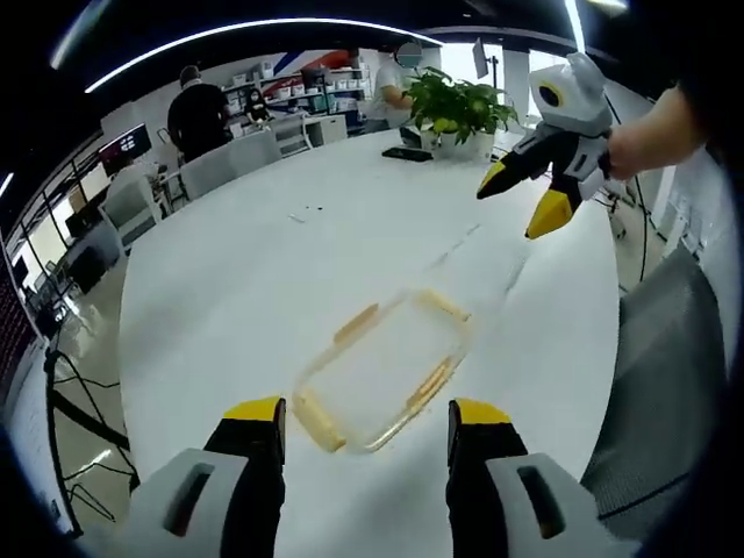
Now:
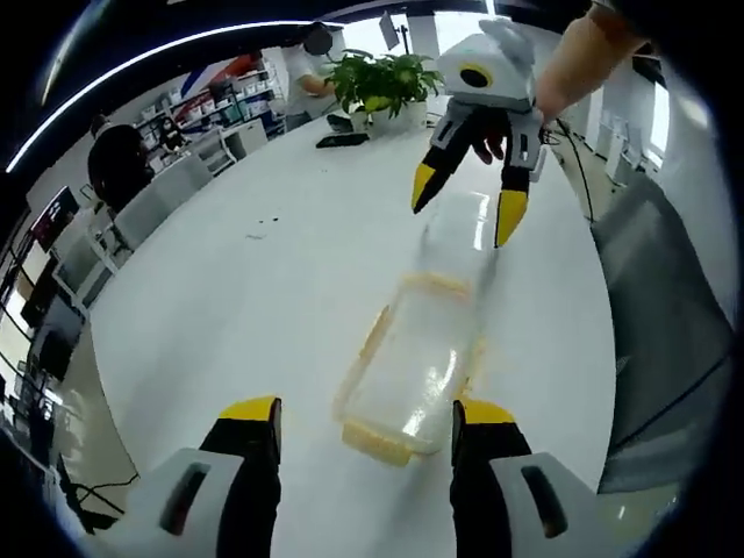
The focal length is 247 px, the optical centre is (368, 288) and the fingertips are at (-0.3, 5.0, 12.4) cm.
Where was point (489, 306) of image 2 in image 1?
[479, 338]
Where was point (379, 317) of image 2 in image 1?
[364, 311]
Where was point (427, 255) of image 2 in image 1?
[438, 276]
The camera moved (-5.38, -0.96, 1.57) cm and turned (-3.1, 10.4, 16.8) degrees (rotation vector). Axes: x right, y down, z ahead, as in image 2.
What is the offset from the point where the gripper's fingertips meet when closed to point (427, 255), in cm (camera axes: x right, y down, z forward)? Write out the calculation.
In image 1: (438, 276)
Lens distortion: small
Corrected for the turn = (438, 276) rotated by (3.1, -10.4, -16.8) degrees = (384, 250)
Parallax in x = 384 - 427 = -43 px
Pixels from centre = 384 - 368 = 16 px
Depth = (focal length · move right - pixels from centre · move ahead) / parallax = (247 · (-5.38) - 16 · 1.57) / (-43) = (-1328.86 - 25.12) / (-43) = -1353.98 / (-43) = 31.5 cm
Right of the camera ≈ 7.7 cm
Down from the camera ≈ -4.4 cm
From the fingertips = (right, down, depth) - fingertips = (7.7, -4.4, 31.5) - (-0.3, 5.0, 12.4) = (8.0, -9.4, 19.1) cm
Would closing now pinch that exact spot? no
